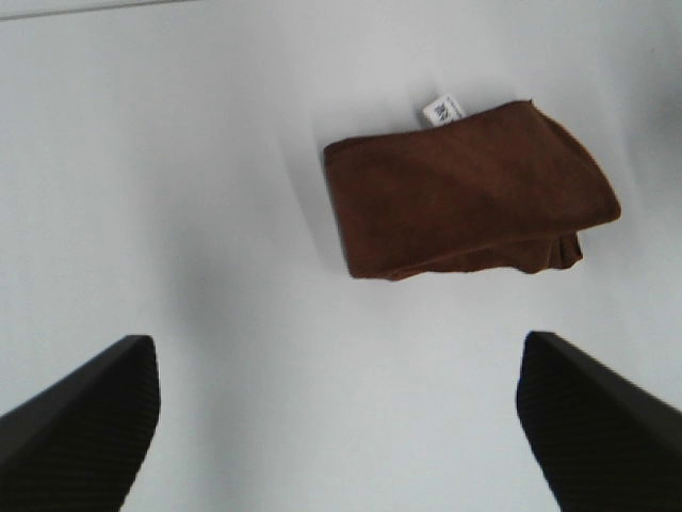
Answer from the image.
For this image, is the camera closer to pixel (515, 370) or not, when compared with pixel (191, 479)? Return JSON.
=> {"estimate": false}
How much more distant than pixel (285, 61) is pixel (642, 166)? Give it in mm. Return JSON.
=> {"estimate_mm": 58}
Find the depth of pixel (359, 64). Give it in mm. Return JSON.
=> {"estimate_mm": 376}
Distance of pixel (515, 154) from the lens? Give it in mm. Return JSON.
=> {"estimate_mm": 379}
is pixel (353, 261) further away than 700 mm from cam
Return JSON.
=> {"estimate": false}
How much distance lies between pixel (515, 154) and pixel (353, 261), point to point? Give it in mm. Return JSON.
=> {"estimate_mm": 141}
